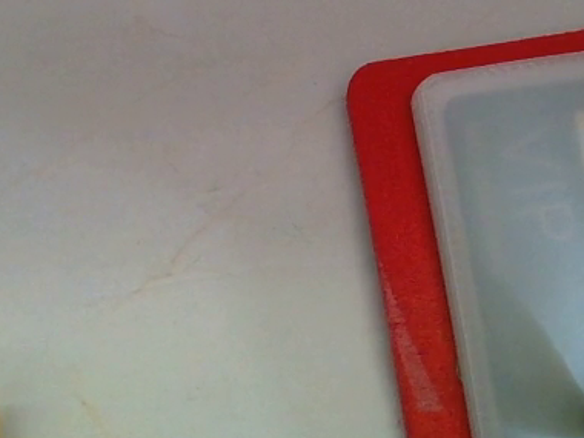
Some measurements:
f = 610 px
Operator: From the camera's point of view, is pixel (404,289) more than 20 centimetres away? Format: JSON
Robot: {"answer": false}
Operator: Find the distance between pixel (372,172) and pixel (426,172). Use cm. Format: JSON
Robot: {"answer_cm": 1.0}
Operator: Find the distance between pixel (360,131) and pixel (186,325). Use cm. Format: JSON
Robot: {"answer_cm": 4.5}
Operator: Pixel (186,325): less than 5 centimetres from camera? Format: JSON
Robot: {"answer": false}
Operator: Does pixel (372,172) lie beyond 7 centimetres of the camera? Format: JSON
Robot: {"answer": true}
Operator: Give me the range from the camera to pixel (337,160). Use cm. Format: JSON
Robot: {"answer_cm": 10.8}
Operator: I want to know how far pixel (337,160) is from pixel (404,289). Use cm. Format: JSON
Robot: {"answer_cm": 2.5}
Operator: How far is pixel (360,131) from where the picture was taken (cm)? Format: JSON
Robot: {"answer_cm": 10.7}
